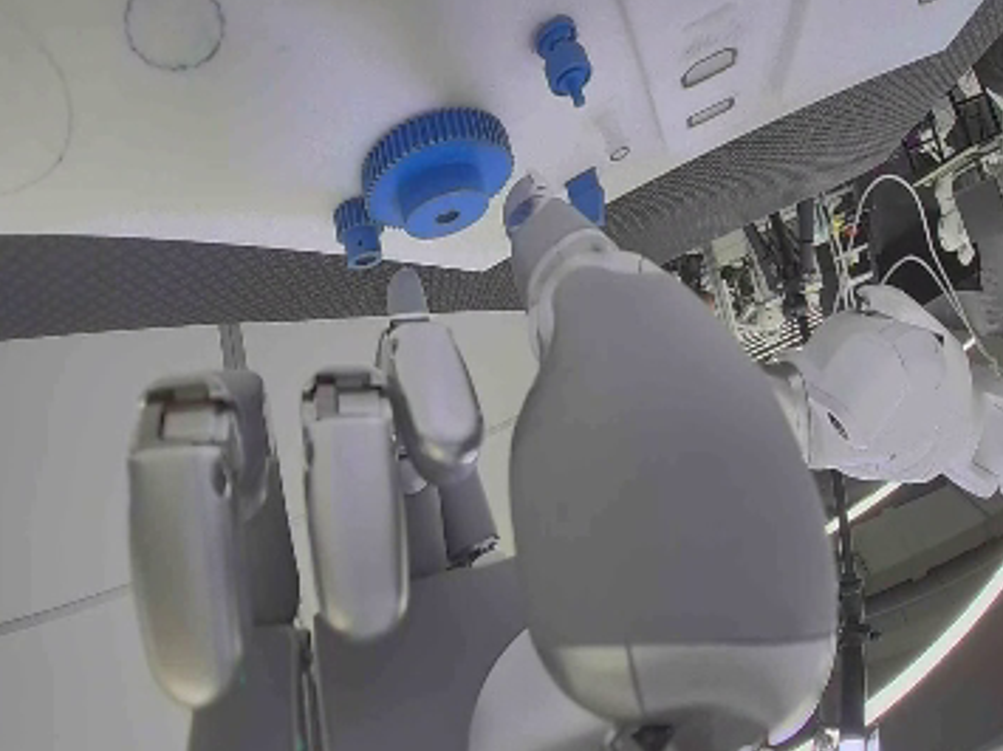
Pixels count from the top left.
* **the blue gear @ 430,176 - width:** 6 cm.
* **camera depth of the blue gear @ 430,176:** 13 cm.
